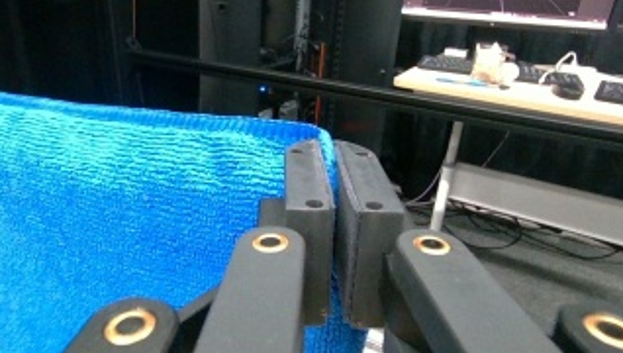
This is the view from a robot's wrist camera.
[INFO] depth order the surface at (239, 34) vs the desk @ (520, 95) - farther: surface at (239, 34)
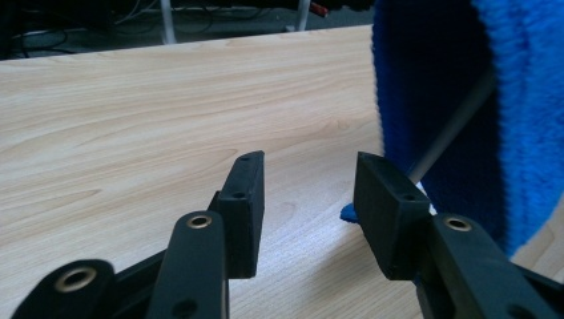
[INFO] depth order the surface at (394, 251) vs the surface at (285, 253) - farther: surface at (285, 253)
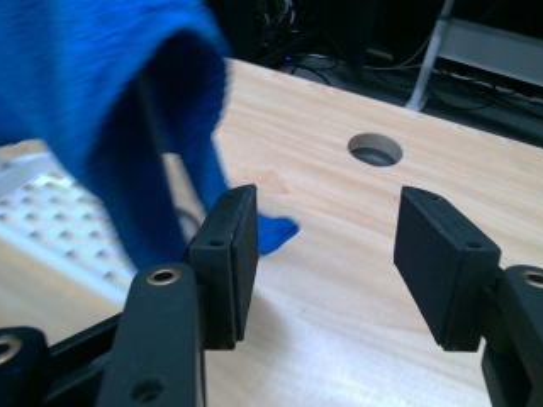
[INFO] depth order the surface at (464, 236) vs the stand @ (33, 211) - farther: stand @ (33, 211)
